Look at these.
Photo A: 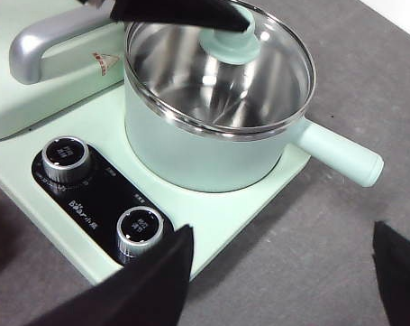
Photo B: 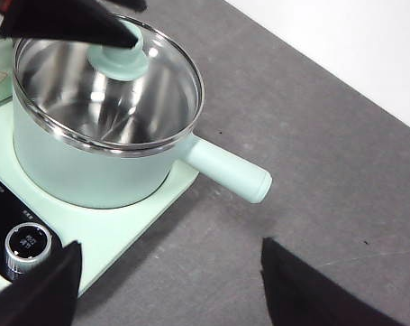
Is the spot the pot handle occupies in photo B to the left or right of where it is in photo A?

Left

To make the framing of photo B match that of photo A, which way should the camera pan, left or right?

Left

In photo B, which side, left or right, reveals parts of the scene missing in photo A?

Right

